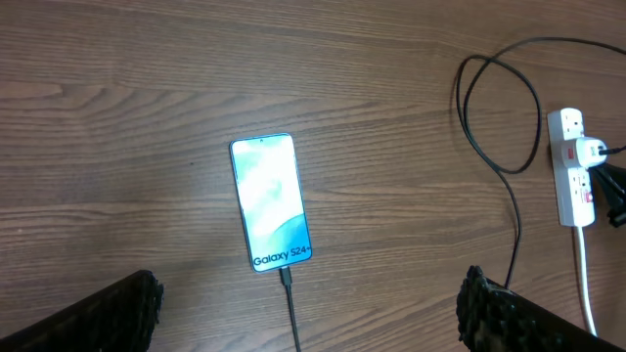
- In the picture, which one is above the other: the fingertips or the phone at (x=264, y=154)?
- the phone at (x=264, y=154)
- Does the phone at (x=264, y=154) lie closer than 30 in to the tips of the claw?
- yes
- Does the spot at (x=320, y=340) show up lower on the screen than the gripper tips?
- yes
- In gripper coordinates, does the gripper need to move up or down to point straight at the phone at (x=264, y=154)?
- down
